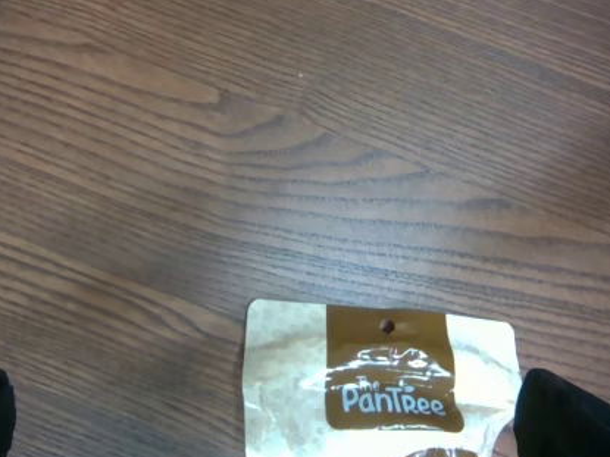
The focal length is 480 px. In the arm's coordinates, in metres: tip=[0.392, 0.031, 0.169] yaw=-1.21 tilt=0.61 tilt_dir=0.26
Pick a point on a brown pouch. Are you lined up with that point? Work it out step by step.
Brown pouch: at (381, 387)
Going straight down, the gripper lands at: (231, 332)
Error right in the image ≈ 0.077 m
Error up in the image ≈ -0.026 m
Image right, in the arm's axes = (cos(yaw), sin(yaw)) = (cos(-1.21), sin(-1.21)) = (0.353, -0.936)
Image up, in the arm's axes = (-sin(yaw), cos(yaw)) = (0.936, 0.353)
Move = error right · image right + error up · image up = 0.077 · (0.353, -0.936) + (-0.026) · (0.936, 0.353) = (0.003, -0.081) m
New position = tip + move = (0.392, 0.031) + (0.003, -0.081) = (0.395, -0.050) m
Distance to move = √(0.003² + (-0.081)²) = 0.081 m
Lined up (within 0.02 m)? 0.081 ≥ 0.02, so no
